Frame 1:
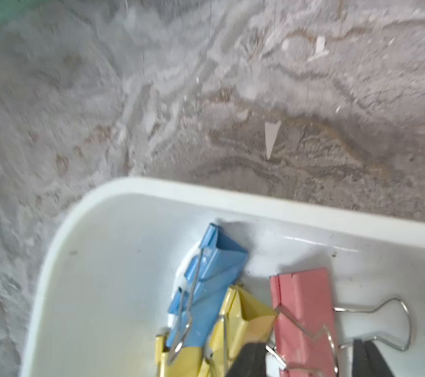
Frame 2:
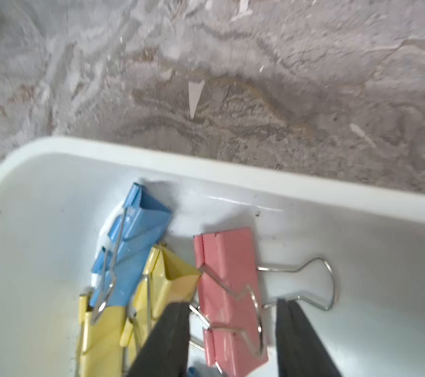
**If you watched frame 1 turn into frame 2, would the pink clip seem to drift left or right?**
left

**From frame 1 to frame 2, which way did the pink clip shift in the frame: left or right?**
left

